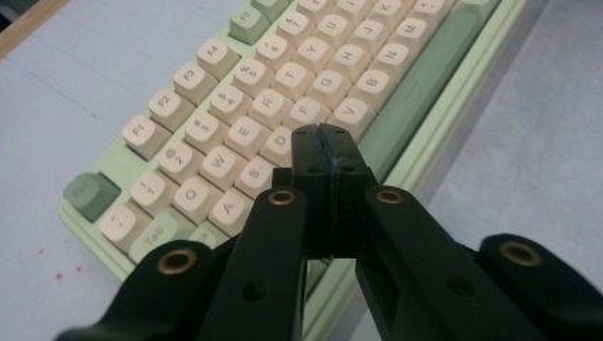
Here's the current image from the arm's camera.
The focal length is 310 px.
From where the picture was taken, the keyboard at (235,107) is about 6.6 inches away.
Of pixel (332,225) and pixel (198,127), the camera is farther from pixel (198,127).
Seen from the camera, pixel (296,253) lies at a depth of 2.4 inches.
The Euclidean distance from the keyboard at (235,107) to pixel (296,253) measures 4.9 inches.
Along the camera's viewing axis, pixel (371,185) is 3.5 inches out.
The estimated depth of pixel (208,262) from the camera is 2.4 inches.
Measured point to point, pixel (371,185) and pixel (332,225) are 0.6 inches apart.
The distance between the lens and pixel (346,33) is 7.6 inches.
